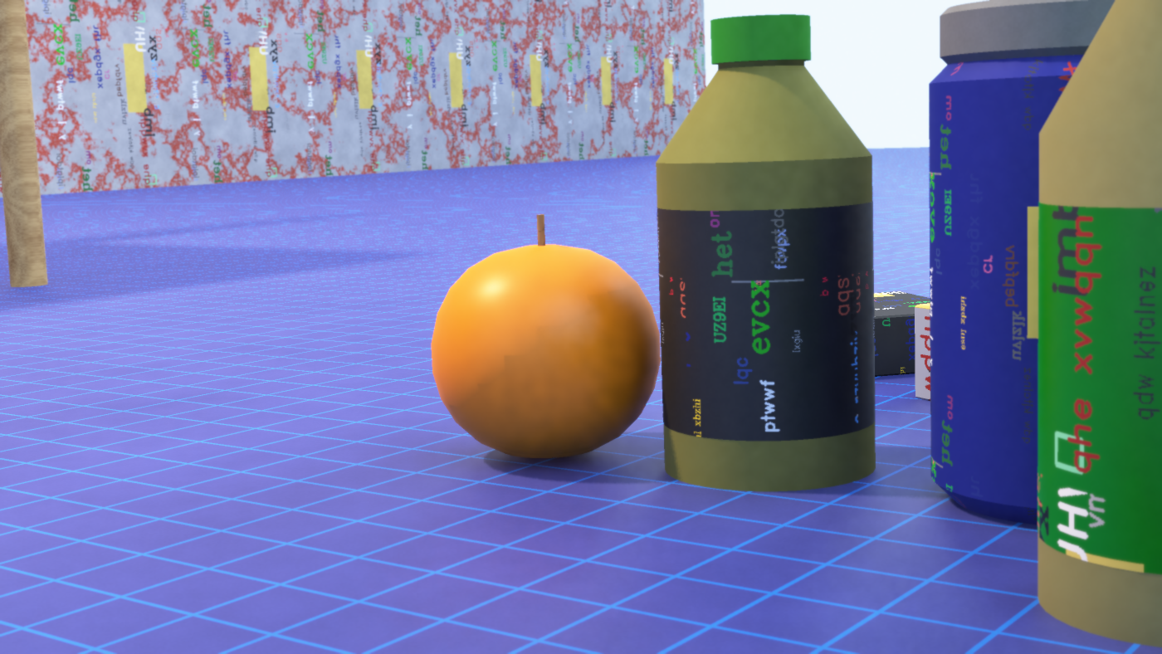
Does the camera see point (169,97) at a greater distance than point (762,436)?
1. Yes
2. No
1. Yes
Straight-line distance, point (762,436) to the bottle at (766,274)?
1. 0.084 metres
2. 0.150 metres
3. 0.047 metres
3. 0.047 metres
How far is point (532,348) from where the picture was taken?
1. 0.460 metres
2. 0.217 metres
3. 0.976 metres
4. 0.102 metres
1. 0.460 metres
Point (184,583) is how far from the camera?
1. 0.565 metres
2. 0.370 metres
3. 0.242 metres
2. 0.370 metres
For point (869,334) and point (1009,417), whose distance to the camera is larger?
1. point (869,334)
2. point (1009,417)
1. point (869,334)
Give me the depth of the bottle at (766,274).
1. 0.052 metres
2. 0.105 metres
3. 0.432 metres
4. 0.213 metres
3. 0.432 metres
Could you estimate how far point (163,524) is from the camera?
1. 0.428 metres
2. 0.247 metres
3. 0.743 metres
4. 0.143 metres
1. 0.428 metres
I want to know how far point (184,583) is from point (163,524).
1. 0.123 metres
2. 0.032 metres
3. 0.063 metres
4. 0.017 metres
3. 0.063 metres
